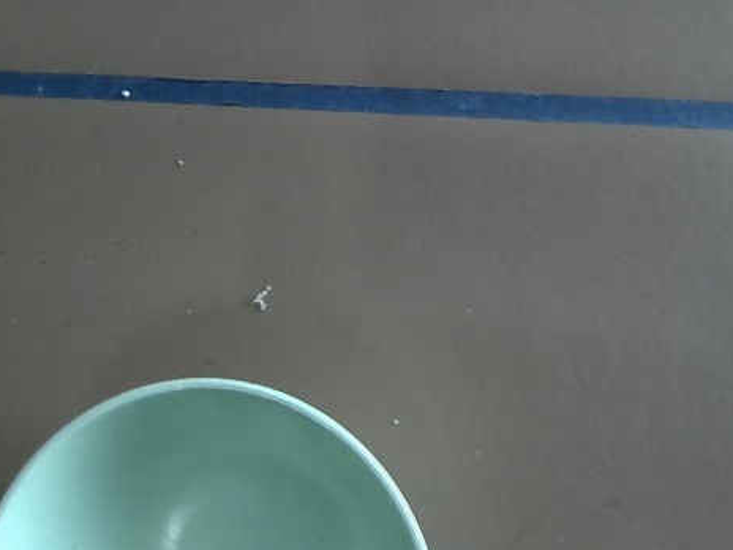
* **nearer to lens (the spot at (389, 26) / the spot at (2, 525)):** spot at (2, 525)
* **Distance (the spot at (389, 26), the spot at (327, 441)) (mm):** 152
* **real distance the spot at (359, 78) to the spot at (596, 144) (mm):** 90
